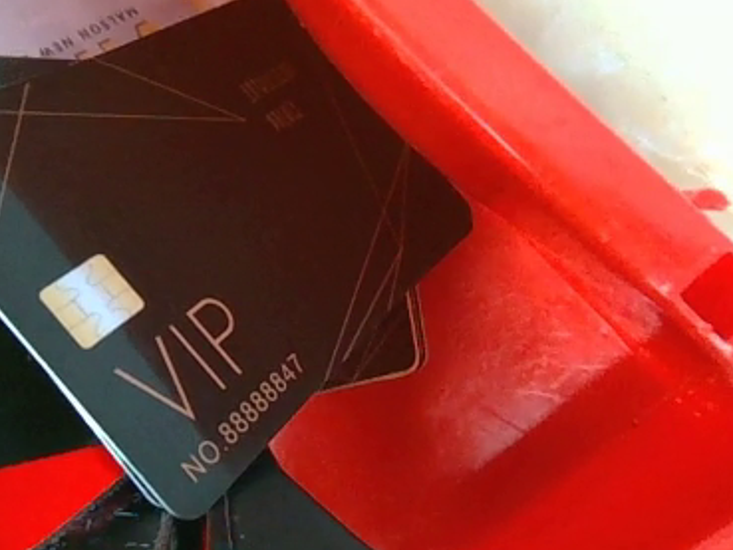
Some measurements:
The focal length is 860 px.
How far away does the surface at column 354, row 165 sit from the point where this was shot? Measure in mm. A rough figure will do. Just the number.

129

Estimate the distance between the camera and the surface at column 428, row 509. Measure in mm. A rough figure will do. Just the number.

174

How far away from the viewer does the surface at column 169, row 423 sit? Measure in mm. A rough figure will do. Just the number.

91

I need the actual distance from the surface at column 714, row 334 to the surface at column 428, row 509, not the on-screen one. Measure in mm. A rough figure will do. Just the number.

86

Please report how much more distance separates the camera from the surface at column 491, row 269 than from the surface at column 714, row 334. Measure in mm. A rough figure will do. Just the number.

66

Compute the depth of the surface at column 140, row 92 in camera coordinates. Measure in mm. A rough figure will do. Just the number.

108

